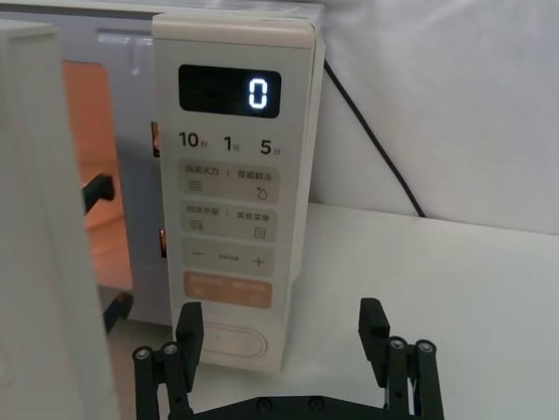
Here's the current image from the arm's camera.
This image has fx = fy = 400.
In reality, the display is 2.4 centimeters wide.
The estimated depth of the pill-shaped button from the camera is 29.0 centimeters.
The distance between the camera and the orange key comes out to 26.7 centimeters.
